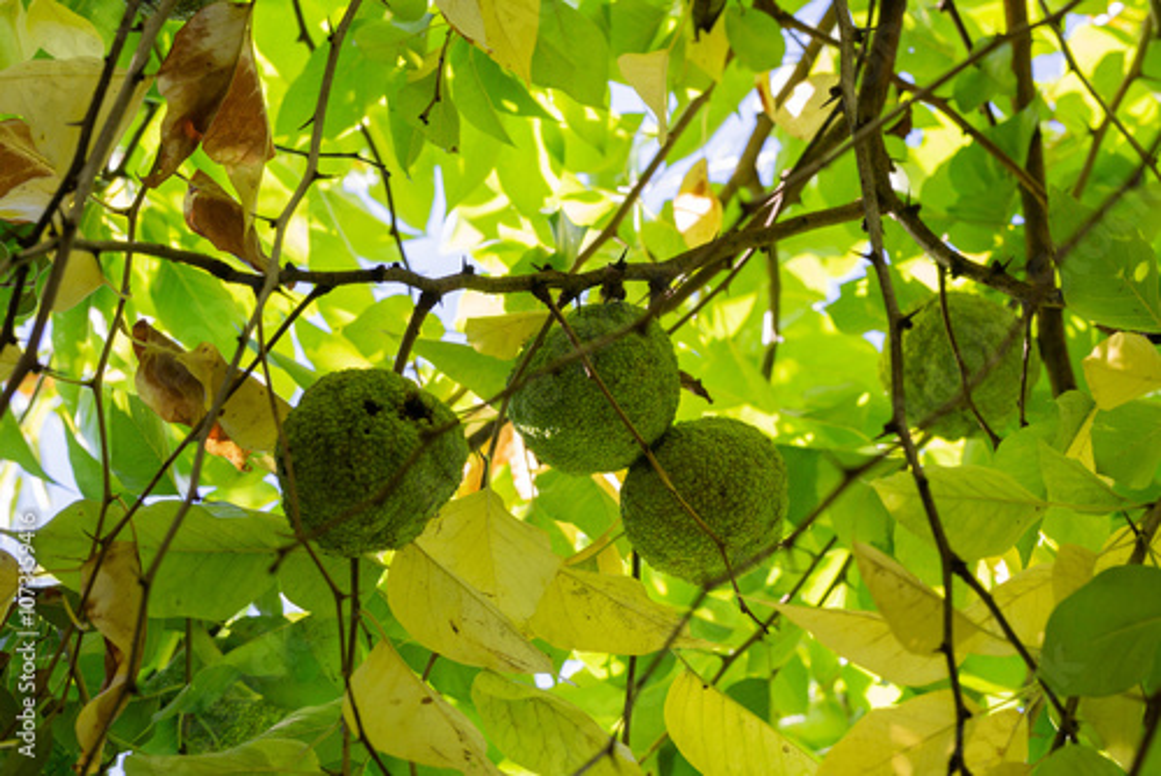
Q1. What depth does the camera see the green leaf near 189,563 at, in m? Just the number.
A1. 1.014

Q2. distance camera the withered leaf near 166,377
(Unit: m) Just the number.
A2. 1.027

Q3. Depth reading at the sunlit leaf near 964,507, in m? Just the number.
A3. 0.870

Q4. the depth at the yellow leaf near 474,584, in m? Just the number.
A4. 0.943

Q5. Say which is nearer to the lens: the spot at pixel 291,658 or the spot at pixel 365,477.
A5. spot at pixel 365,477

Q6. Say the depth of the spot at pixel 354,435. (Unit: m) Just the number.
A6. 0.917

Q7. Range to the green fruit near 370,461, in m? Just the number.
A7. 0.915

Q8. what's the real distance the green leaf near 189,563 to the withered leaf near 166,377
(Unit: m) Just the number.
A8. 0.115

